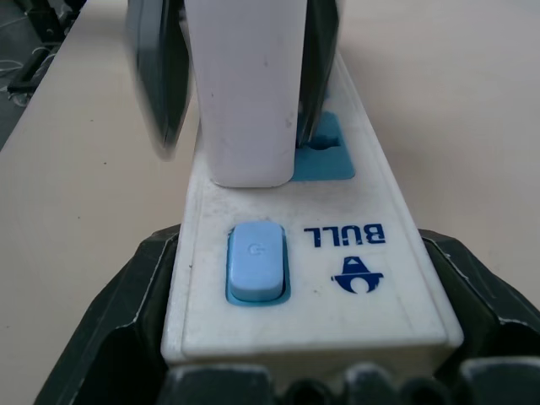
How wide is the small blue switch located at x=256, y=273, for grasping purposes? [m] 0.011 metres
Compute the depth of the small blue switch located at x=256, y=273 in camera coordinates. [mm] 65 millimetres
